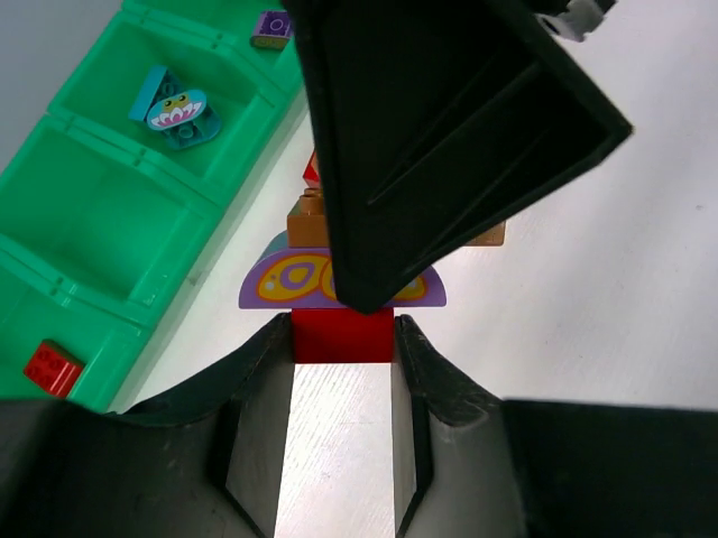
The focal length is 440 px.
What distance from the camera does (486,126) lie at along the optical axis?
9.1 cm

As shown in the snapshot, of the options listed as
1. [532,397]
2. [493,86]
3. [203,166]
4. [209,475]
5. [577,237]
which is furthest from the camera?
[203,166]

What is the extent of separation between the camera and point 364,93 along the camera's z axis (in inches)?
3.40

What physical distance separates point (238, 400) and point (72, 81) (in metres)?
0.440

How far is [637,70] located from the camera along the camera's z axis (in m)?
0.370

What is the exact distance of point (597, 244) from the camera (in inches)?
13.36

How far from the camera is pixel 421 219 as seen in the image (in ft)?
0.347

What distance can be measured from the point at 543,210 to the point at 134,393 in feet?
1.265

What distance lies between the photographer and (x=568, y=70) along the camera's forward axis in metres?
0.075

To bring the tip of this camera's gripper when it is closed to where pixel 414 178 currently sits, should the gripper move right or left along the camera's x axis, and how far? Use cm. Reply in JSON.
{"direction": "right", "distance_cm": 1.9}

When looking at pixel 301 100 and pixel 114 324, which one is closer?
pixel 114 324

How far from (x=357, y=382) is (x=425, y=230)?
0.854ft

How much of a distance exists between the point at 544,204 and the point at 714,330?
0.148 m

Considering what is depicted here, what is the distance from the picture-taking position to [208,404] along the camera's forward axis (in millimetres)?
76

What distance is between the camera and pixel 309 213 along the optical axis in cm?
12.6

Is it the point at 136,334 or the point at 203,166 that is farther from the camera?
the point at 203,166

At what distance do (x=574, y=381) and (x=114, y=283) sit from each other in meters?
0.403

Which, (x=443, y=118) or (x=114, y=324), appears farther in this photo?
(x=114, y=324)

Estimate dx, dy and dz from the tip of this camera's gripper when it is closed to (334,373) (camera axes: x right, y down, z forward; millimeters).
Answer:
(-10, 62, 206)

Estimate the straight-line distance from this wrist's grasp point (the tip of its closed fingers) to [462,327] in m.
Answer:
0.216

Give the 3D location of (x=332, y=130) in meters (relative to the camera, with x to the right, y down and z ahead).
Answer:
(-0.004, -0.030, 0.090)

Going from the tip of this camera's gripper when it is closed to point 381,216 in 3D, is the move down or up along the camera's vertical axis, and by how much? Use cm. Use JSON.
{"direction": "up", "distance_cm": 3.1}

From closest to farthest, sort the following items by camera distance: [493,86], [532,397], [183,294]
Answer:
[493,86] < [532,397] < [183,294]

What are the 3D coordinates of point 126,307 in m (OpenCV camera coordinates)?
(-0.186, 0.026, 0.355)

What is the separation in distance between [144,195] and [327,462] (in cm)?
31.0

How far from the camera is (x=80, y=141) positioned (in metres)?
0.373

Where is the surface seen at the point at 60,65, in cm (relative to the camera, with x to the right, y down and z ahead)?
(-33.1, -23.7, 48.7)
